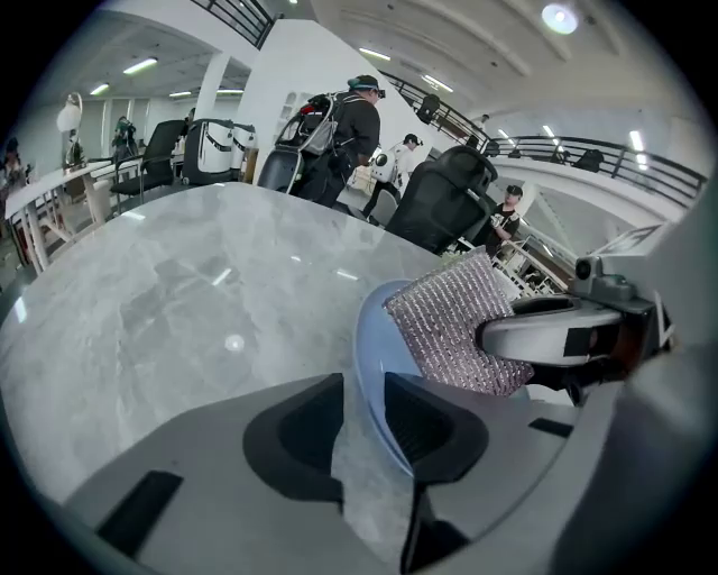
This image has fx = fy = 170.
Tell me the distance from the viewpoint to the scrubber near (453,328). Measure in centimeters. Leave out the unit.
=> 12
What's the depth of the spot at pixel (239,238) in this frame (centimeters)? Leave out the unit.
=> 21
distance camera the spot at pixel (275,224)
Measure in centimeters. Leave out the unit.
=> 28
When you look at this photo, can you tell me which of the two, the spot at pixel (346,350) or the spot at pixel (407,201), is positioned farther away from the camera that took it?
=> spot at pixel (407,201)
